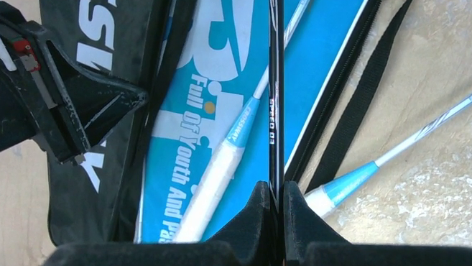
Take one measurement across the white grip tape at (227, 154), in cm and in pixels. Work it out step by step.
True size ≈ 2.6 cm
Edges: (195, 188), (219, 200)
Apparent size = √((219 − 195)² + (200 − 188)²) = 27 px
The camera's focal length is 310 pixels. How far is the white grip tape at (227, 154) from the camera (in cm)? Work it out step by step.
Depth = focal length × true size ÷ apparent size = 310 × 2.6 ÷ 27 = 29.9 cm
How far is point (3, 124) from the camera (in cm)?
19.4
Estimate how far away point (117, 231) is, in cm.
35.3
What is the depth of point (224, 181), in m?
0.289
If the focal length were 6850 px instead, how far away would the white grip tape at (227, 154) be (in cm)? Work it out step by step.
Depth = focal length × true size ÷ apparent size = 6850 × 2.6 ÷ 27 = 659.6 cm
